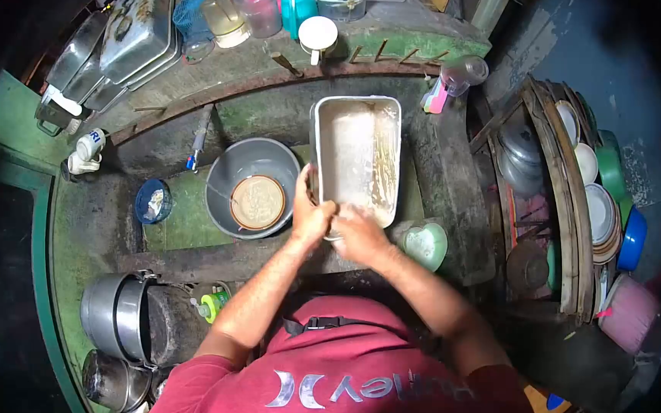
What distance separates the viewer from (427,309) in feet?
1.189

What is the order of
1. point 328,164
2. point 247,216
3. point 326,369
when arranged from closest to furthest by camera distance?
point 326,369
point 328,164
point 247,216

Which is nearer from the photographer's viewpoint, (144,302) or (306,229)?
(306,229)

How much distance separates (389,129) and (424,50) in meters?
0.310

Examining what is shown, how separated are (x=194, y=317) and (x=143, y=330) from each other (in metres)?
0.198

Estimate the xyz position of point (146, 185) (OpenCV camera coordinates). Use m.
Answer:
(-1.020, -0.143, 1.015)

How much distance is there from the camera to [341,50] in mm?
511

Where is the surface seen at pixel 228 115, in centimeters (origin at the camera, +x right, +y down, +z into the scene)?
(-33.8, -31.2, 69.5)

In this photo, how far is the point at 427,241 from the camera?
68.6cm

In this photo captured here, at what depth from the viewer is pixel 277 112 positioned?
75.2 centimetres

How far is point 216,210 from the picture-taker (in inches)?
32.57

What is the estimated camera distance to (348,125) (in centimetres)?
47.0

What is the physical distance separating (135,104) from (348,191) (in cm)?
70.4

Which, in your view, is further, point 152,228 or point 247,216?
point 152,228

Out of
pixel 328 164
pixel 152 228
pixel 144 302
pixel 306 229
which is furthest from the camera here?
pixel 152 228

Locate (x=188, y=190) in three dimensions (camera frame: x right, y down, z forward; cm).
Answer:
(-70.5, -9.2, 101.6)

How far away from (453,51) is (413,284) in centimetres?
62.0

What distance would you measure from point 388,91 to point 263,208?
61.8cm

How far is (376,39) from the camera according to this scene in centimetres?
46.8

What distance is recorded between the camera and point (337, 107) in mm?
430

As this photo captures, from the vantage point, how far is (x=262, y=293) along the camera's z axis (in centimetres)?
35.9

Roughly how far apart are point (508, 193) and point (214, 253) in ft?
4.602

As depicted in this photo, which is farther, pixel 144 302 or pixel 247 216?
pixel 247 216
